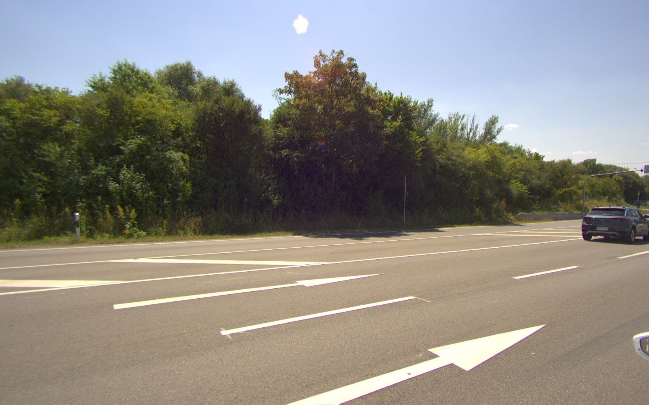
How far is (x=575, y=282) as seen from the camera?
6323 millimetres

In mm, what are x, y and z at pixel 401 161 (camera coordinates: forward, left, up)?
(25251, -5623, 3161)

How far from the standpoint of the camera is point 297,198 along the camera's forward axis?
1989 centimetres

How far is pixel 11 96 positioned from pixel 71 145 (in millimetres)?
3193

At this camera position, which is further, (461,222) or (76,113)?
(461,222)

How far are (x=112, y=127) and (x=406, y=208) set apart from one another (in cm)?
1992

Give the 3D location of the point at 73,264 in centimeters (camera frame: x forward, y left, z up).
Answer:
(762, 581, -131)

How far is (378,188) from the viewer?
23.7m

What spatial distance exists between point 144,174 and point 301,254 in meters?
11.4

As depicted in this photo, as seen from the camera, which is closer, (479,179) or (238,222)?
(238,222)

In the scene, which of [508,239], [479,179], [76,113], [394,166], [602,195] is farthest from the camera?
[602,195]

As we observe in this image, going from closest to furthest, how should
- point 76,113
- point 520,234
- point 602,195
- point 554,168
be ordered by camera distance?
point 520,234 → point 76,113 → point 554,168 → point 602,195

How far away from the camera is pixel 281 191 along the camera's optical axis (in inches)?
784

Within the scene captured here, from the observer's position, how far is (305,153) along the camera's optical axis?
20068 millimetres

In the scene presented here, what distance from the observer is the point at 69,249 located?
9690mm

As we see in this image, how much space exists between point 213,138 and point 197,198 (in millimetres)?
3493

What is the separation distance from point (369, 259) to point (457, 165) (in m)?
26.6

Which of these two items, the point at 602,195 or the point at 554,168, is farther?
the point at 602,195

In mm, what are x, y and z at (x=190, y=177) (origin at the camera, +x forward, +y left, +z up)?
(17210, 7065, 1384)

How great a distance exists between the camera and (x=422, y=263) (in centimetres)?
814

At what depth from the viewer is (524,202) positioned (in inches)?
1486

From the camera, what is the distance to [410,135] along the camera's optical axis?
26492 mm

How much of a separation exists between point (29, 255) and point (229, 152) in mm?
11173
